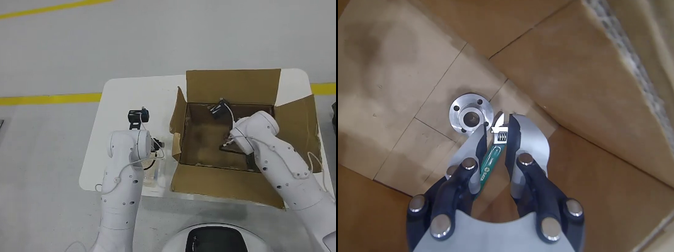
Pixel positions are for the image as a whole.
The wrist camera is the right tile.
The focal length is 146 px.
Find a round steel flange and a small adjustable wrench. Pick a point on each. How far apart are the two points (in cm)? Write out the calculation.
Round steel flange: pixel (471, 116), depth ≈ 18.2 cm
Small adjustable wrench: pixel (492, 155), depth ≈ 20.5 cm
Gap in the image plane ≈ 5.9 cm
Depth gap = 20.5 − 18.2 = 2.3 cm
Distance = √(gap in the image plane² + depth gap²) = √(5.9² + 2.3²) = 6.3 cm
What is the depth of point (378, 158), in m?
0.188
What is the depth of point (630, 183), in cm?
11.5
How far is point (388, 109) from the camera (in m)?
0.171
